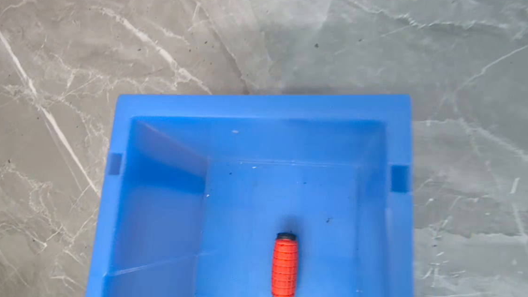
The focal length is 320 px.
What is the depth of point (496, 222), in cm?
22.3
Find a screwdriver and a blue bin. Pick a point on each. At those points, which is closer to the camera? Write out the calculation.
Screwdriver: pixel (285, 264), depth ≈ 22.4 cm
Blue bin: pixel (225, 170), depth ≈ 26.6 cm
Depths: 22.4 < 26.6
Answer: screwdriver
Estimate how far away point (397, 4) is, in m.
0.268
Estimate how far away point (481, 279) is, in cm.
21.8
